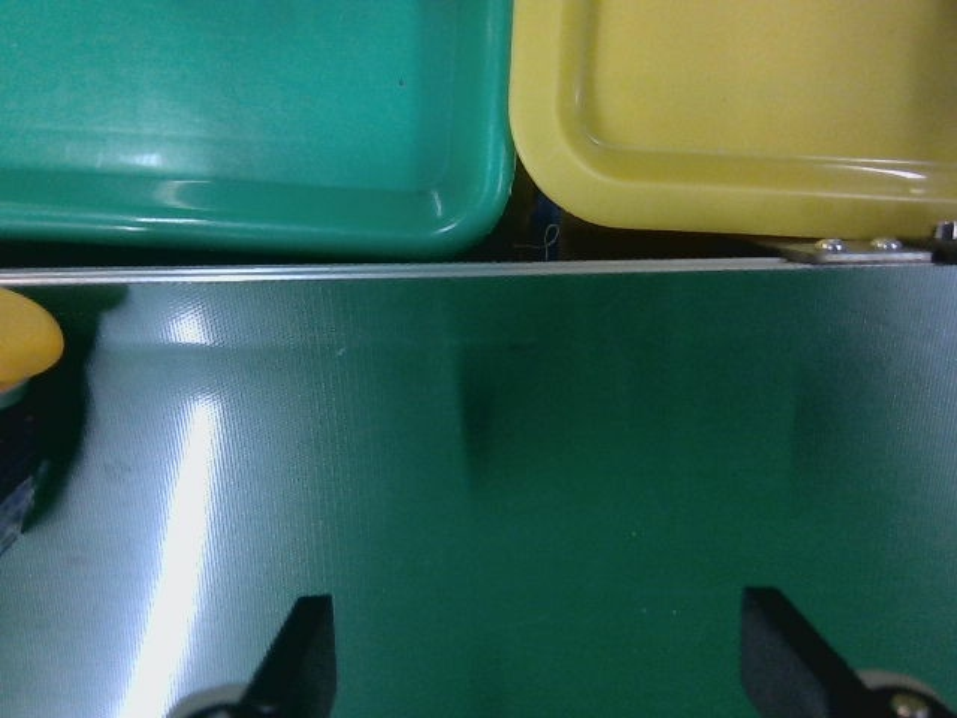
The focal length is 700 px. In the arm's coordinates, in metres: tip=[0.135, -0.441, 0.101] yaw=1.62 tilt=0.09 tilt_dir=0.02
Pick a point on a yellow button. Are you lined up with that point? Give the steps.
Yellow button: pixel (32, 337)
Spot straight below the gripper: (523, 531)
Error right in the image ≈ -0.120 m
Error up in the image ≈ 0.062 m
Image right, in the arm's axes = (cos(yaw), sin(yaw)) = (cos(1.62), sin(1.62)) = (-0.049, 0.999)
Image up, in the arm's axes = (-sin(yaw), cos(yaw)) = (-0.999, -0.049)
Move = error right × image right + error up × image up = -0.120 × (-0.049, 0.999) + 0.062 × (-0.999, -0.049) = (-0.056, -0.123) m
Goal = tip + move = (0.135, -0.441) + (-0.056, -0.123) = (0.079, -0.564) m
Length of the move = √((-0.056)² + (-0.123)²) = 0.135 m
Lined up (within 0.02 m)? 0.135 ≥ 0.02, so no
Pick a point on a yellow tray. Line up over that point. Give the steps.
Yellow tray: pixel (699, 115)
Spot straight below the gripper: (523, 531)
Error right in the image ≈ 0.063 m
Error up in the image ≈ 0.120 m
Image right, in the arm's axes = (cos(yaw), sin(yaw)) = (cos(1.62), sin(1.62)) = (-0.049, 0.999)
Image up, in the arm's axes = (-sin(yaw), cos(yaw)) = (-0.999, -0.049)
Move = error right × image right + error up × image up = 0.063 × (-0.049, 0.999) + 0.120 × (-0.999, -0.049) = (-0.123, 0.057) m
Goal = tip + move = (0.135, -0.441) + (-0.123, 0.057) = (0.012, -0.384) m
Length of the move = √((-0.123)² + 0.057²) = 0.136 m
Lined up before the move (within 0.02 m)? 0.136 ≥ 0.02, so no
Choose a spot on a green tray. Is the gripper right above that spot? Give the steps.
Green tray: pixel (301, 126)
Spot straight below the gripper: (523, 531)
Error right in the image ≈ -0.070 m
Error up in the image ≈ 0.120 m
Image right, in the arm's axes = (cos(yaw), sin(yaw)) = (cos(1.62), sin(1.62)) = (-0.049, 0.999)
Image up, in the arm's axes = (-sin(yaw), cos(yaw)) = (-0.999, -0.049)
Move = error right × image right + error up × image up = -0.070 × (-0.049, 0.999) + 0.120 × (-0.999, -0.049) = (-0.116, -0.076) m
Goal = tip + move = (0.135, -0.441) + (-0.116, -0.076) = (0.019, -0.517) m
Length of the move = √((-0.116)² + (-0.076)²) = 0.139 m
Lined up (within 0.02 m)? 0.139 ≥ 0.02, so no
